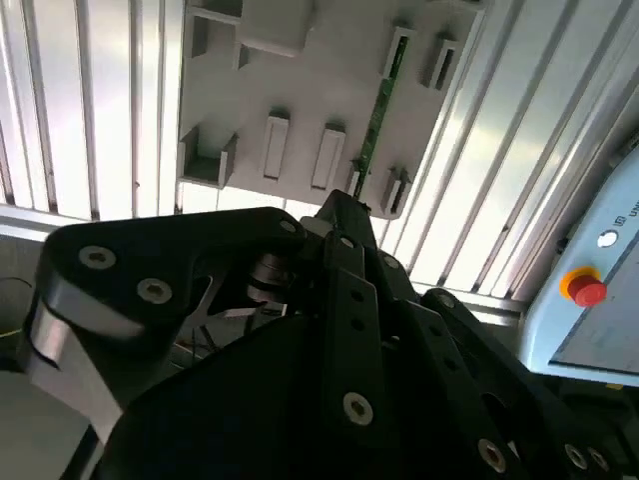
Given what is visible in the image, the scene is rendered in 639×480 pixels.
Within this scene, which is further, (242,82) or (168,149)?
(168,149)

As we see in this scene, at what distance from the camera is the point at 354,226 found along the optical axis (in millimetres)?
146

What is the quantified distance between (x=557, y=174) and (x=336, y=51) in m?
0.230

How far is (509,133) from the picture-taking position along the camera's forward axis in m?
0.342

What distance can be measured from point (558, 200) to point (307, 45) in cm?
27.2

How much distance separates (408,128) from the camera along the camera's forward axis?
13.10 inches

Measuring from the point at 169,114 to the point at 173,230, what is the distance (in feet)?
0.923

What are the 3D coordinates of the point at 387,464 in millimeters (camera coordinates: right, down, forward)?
(11, 36, 62)

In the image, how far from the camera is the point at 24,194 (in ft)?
1.223

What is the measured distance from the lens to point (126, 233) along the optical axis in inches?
3.26

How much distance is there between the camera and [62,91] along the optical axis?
32.6cm

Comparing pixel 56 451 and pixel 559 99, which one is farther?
pixel 56 451

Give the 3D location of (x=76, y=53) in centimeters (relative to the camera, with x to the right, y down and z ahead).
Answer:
(-19.2, -14.6, 31.1)

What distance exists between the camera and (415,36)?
10.85 inches

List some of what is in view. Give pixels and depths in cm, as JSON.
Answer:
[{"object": "ram", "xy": [379, 110], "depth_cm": 31.2}]

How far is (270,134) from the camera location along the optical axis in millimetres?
325

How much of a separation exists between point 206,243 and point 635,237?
40.5cm
